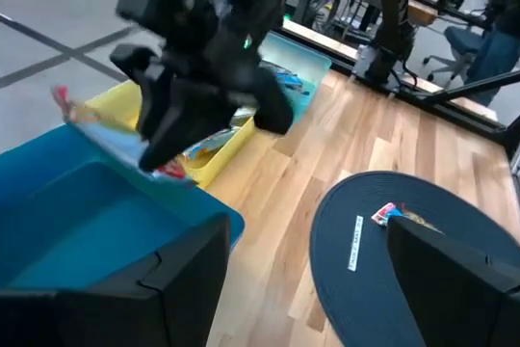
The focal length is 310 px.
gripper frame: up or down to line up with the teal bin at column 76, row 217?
Down.
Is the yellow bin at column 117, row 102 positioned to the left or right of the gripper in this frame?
Left.
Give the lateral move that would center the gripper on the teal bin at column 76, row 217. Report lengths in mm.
261 millimetres left.
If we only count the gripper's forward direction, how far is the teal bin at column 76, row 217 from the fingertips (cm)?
Approx. 23.1 centimetres.
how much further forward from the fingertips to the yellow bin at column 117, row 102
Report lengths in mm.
Approx. 356 millimetres.
